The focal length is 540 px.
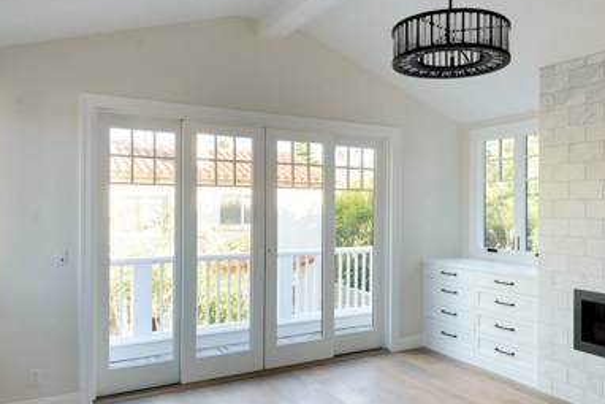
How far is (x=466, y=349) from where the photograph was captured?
497 centimetres

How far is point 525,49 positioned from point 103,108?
3.25 m

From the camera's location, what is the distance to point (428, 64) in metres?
2.58

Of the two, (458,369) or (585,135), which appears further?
(458,369)

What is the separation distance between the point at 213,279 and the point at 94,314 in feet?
3.12

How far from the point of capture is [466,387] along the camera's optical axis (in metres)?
4.27

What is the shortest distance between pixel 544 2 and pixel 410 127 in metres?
2.23

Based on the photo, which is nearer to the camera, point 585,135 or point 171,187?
point 585,135

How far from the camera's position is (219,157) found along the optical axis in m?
4.71

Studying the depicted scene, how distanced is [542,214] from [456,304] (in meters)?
1.40

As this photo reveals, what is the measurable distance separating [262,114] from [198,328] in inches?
76.1

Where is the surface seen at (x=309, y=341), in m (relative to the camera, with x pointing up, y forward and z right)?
(-1.32, 5.08, 0.08)

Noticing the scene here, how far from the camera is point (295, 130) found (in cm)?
501

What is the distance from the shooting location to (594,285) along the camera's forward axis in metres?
3.67

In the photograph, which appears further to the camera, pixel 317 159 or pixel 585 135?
pixel 317 159

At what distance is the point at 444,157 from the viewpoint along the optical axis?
5673 millimetres

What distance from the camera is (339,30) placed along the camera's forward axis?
489cm

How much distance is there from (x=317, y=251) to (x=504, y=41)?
319 cm

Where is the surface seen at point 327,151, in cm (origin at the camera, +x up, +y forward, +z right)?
(48, 513, 25)

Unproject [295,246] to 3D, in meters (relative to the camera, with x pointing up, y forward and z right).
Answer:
(-0.42, 5.04, -0.05)

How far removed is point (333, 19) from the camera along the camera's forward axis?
15.6ft
